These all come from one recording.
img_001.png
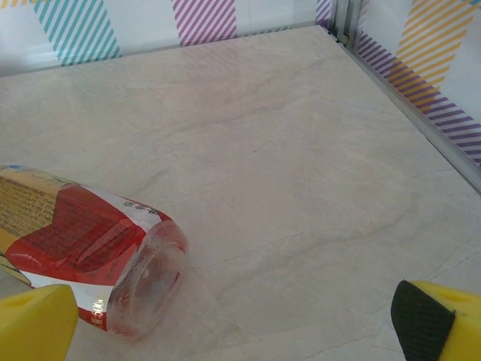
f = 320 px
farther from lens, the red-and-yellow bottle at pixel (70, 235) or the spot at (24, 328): the red-and-yellow bottle at pixel (70, 235)
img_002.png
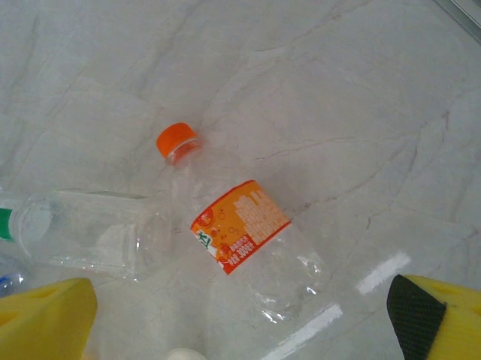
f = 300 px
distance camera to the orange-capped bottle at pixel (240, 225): 0.185 meters
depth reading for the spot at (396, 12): 0.218 meters
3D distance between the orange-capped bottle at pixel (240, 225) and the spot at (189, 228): 0.077 meters
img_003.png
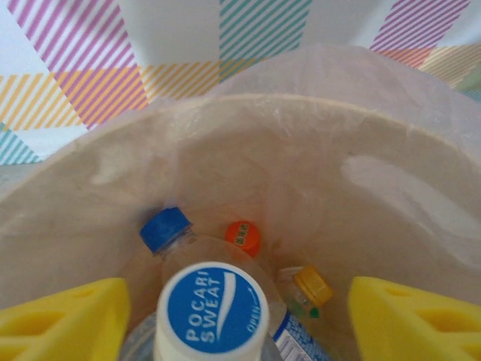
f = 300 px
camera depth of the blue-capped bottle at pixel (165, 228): 0.182 meters
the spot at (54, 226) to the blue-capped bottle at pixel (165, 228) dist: 0.064 meters
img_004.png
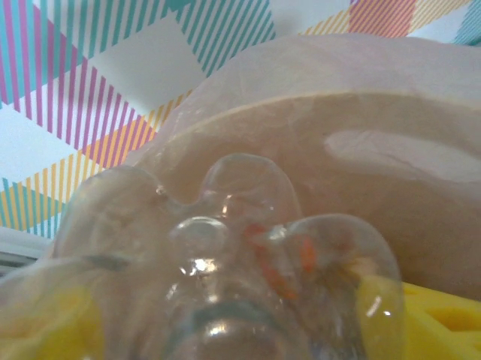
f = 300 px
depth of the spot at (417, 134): 0.123 meters
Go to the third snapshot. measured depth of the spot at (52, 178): 0.115 meters
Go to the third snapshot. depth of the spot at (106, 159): 0.127 meters
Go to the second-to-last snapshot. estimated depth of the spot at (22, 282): 0.128 meters
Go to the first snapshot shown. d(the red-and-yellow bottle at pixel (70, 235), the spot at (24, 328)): 0.106 meters
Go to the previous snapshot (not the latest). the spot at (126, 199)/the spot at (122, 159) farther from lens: the spot at (126, 199)
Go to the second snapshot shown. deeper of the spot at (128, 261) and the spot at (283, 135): the spot at (283, 135)
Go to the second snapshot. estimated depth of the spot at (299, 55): 0.230 meters
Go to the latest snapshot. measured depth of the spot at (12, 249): 0.466 meters
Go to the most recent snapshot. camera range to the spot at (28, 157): 0.331 meters
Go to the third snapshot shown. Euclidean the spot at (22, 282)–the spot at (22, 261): 0.011 meters
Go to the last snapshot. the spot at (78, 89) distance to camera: 0.285 meters
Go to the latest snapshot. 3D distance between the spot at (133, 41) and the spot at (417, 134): 0.246 meters
